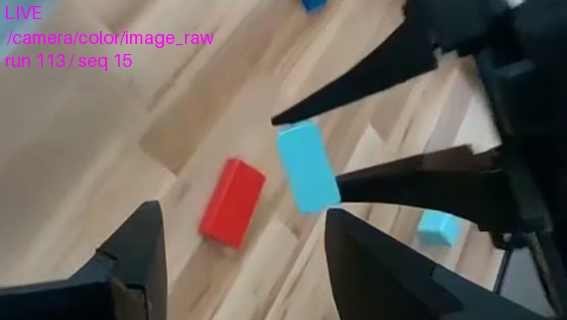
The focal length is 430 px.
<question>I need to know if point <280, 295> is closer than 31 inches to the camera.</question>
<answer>Yes.</answer>
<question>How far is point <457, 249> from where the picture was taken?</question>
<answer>About 21.4 inches.</answer>
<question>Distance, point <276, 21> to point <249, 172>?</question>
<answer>About 5.4 inches.</answer>
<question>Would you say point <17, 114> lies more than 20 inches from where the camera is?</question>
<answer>No.</answer>
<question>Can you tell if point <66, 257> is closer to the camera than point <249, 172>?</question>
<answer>Yes.</answer>
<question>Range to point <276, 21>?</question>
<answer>About 14.4 inches.</answer>
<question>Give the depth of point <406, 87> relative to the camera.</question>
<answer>About 19.2 inches.</answer>
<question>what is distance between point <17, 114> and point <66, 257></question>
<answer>About 3.6 inches.</answer>
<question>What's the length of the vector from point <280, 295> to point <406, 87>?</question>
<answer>About 10.6 inches.</answer>
